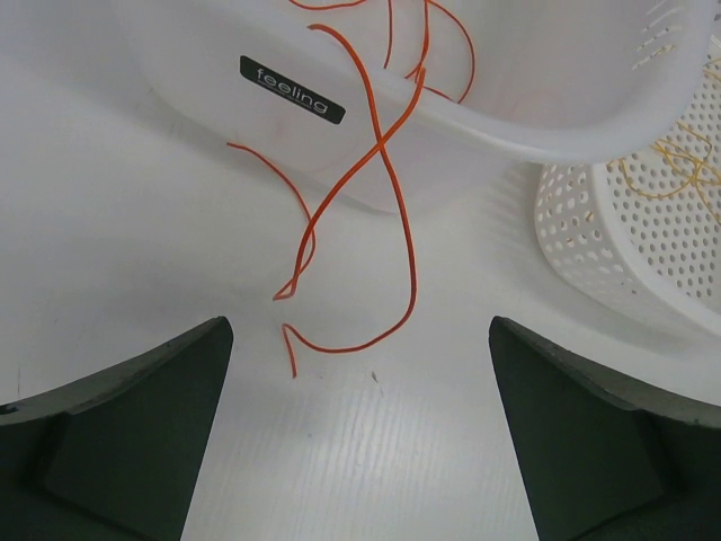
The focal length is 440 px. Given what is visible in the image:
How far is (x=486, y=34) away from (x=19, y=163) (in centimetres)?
32.7

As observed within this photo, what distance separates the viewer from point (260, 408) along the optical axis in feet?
0.805

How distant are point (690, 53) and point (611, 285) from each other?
13.0 cm

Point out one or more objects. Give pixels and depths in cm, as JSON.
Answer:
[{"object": "small dark label", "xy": [292, 90], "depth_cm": 17.9}, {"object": "smooth white tub", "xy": [528, 85], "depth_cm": 27.8}]

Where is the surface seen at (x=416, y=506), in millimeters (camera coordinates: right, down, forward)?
(31, 135, 259)

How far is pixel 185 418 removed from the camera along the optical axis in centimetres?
11.3

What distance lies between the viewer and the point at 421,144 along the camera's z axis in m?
0.176

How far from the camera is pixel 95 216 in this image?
240 millimetres

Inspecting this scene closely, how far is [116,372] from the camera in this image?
9.6cm

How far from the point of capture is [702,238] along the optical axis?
36.4 centimetres

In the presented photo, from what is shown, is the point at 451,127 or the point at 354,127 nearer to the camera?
the point at 451,127

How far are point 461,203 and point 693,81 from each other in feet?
0.491

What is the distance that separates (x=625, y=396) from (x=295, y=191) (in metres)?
0.227

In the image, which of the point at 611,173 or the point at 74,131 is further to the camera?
the point at 611,173

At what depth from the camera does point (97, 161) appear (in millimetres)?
246

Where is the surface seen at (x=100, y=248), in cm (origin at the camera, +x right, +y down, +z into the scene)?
(-14.2, -1.6, 23.8)

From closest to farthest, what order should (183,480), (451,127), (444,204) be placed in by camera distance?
(183,480), (451,127), (444,204)

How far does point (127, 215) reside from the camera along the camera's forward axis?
245 millimetres
